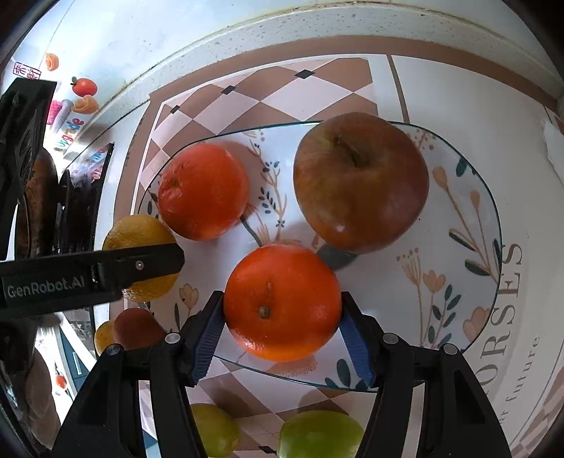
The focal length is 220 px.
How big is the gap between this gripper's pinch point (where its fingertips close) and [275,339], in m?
0.040

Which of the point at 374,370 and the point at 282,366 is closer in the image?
the point at 374,370

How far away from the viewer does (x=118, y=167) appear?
255mm

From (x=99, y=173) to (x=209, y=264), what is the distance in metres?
0.327

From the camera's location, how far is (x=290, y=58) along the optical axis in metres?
0.167

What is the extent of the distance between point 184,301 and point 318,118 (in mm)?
183

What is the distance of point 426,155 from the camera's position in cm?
10.3

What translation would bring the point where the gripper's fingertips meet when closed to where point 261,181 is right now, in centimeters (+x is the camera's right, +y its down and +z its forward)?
(-1.5, -7.8, 2.3)

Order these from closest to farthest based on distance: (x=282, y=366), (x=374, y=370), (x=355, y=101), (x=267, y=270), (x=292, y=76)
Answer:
1. (x=374, y=370)
2. (x=267, y=270)
3. (x=282, y=366)
4. (x=355, y=101)
5. (x=292, y=76)

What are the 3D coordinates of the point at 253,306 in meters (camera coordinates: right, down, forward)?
(-0.012, 0.030, 0.094)

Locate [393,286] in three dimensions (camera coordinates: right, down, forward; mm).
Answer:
(68, 28, 117)

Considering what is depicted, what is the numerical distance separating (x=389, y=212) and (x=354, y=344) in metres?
0.058

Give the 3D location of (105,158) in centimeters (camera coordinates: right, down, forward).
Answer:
(-31.5, -14.6, 27.7)

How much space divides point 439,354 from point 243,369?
146 millimetres

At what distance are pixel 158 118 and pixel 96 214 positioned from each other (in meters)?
0.194

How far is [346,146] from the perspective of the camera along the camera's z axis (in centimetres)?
7.8

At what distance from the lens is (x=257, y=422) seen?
0.144 meters

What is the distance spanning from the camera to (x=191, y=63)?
19.5 centimetres

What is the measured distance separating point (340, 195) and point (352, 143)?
0.072 feet

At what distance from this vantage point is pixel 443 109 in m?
0.115

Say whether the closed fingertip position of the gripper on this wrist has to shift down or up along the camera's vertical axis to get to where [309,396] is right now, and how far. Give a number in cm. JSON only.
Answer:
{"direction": "down", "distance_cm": 8.3}

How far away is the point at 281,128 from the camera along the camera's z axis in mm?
130

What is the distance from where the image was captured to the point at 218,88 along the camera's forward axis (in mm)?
194

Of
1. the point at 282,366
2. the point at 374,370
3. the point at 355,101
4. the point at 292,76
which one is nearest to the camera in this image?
the point at 374,370

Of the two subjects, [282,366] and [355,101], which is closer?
[282,366]

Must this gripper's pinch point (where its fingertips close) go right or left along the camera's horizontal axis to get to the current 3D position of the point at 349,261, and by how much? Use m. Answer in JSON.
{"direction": "right", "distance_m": 0.041}

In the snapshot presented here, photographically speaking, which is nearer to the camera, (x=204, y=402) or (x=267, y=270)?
(x=267, y=270)
